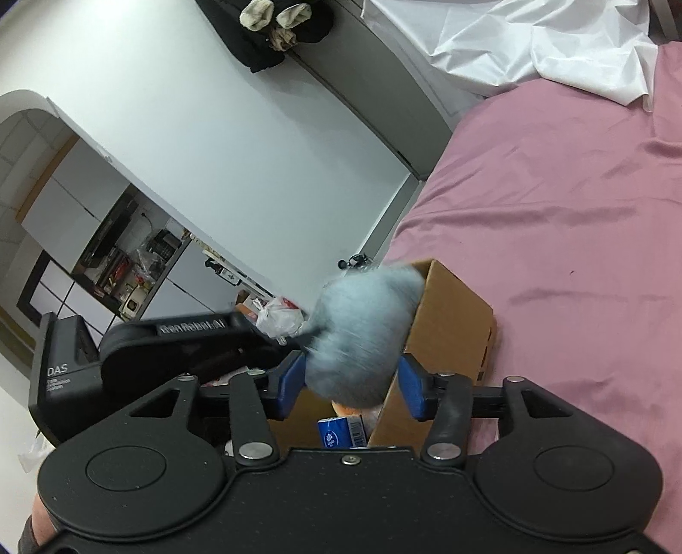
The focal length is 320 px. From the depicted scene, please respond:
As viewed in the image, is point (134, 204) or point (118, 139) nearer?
point (118, 139)

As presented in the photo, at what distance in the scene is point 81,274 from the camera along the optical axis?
200.1 centimetres

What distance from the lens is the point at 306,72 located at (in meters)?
1.289

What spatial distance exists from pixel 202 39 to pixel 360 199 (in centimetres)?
108.2

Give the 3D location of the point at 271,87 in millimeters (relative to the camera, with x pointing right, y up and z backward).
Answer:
(-315, 841, -1222)

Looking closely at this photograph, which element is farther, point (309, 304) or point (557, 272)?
point (309, 304)

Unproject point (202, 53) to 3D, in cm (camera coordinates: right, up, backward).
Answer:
(-60.6, 96.9, -104.5)

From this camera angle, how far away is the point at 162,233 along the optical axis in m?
2.264

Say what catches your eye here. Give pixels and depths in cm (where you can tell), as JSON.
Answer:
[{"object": "slipper", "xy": [363, 324]}, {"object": "box", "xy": [453, 324], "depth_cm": 19.9}]

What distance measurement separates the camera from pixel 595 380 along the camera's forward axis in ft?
0.475

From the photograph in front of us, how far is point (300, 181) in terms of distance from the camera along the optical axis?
4.340 feet

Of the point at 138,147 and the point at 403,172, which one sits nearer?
the point at 138,147

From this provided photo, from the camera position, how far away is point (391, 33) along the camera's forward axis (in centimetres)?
56.8

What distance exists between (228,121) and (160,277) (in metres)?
1.403

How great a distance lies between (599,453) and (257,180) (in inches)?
52.40

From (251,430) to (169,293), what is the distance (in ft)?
7.771

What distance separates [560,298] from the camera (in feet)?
0.661

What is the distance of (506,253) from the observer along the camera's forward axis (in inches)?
10.81
